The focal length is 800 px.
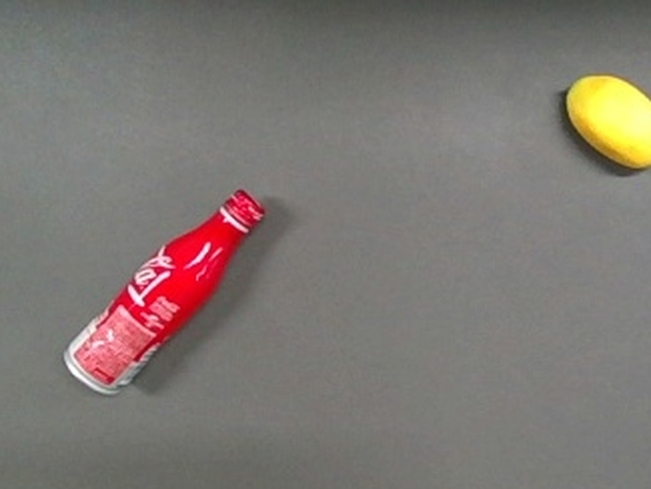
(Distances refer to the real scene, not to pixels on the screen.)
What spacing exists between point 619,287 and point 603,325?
0.031 meters

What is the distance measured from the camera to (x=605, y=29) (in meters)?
0.562

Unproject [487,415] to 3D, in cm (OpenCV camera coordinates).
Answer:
(12.3, 13.0, 58.9)

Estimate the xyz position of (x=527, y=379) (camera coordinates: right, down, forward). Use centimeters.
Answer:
(15.2, 10.2, 58.4)

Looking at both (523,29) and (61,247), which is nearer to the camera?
(523,29)

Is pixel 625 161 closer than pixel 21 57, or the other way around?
pixel 625 161

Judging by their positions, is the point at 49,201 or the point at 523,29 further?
the point at 49,201

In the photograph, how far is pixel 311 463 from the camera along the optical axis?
60.6 centimetres

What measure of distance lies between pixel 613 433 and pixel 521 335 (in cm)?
10.5

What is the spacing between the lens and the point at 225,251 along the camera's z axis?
1.831ft

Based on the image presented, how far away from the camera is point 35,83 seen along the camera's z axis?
0.608 m

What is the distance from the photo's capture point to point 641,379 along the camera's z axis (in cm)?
57.4

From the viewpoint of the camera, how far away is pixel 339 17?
0.582 meters

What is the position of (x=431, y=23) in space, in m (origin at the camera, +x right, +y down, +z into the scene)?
(0.077, -0.160, 0.576)

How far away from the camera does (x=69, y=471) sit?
24.58 inches

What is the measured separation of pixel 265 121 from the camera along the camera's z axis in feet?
1.940

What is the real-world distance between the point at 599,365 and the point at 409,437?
0.154m

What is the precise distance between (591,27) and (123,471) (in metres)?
0.480

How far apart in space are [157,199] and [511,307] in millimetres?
273

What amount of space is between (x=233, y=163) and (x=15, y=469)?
0.286m

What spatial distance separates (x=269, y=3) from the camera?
58.6 cm
